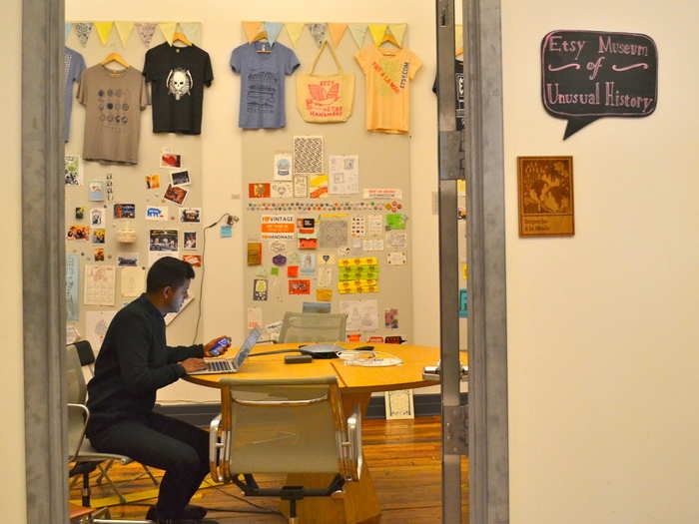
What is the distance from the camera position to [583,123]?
186 centimetres

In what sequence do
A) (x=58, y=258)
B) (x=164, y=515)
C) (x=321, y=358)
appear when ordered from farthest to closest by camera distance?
(x=321, y=358) > (x=164, y=515) > (x=58, y=258)

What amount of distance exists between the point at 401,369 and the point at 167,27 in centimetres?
339

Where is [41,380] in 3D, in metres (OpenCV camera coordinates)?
(-0.75, 0.29, 1.74)

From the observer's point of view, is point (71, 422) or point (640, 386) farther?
point (71, 422)

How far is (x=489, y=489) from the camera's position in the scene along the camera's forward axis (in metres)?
1.83

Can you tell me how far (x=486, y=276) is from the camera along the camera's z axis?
1812 millimetres

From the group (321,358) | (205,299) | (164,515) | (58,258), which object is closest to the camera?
(58,258)

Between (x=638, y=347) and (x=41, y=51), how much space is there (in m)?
1.68

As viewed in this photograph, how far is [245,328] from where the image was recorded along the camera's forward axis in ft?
18.0

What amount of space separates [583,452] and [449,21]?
124cm

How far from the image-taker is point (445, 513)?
6.70ft

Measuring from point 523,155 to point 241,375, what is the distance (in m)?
1.97

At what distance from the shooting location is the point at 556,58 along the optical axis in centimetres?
185

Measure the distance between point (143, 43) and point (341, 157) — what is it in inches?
67.2

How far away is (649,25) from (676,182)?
42 centimetres

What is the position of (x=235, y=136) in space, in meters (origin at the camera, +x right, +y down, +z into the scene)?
(-0.87, -0.96, 5.45)

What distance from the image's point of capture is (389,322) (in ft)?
18.3

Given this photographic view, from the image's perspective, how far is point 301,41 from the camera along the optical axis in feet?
17.9

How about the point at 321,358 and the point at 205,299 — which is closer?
the point at 321,358

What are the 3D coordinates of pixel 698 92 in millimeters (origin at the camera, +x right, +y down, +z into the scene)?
(920, -448, 1888)

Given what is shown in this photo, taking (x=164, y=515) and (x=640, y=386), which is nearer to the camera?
(x=640, y=386)

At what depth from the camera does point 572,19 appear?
1.85 m
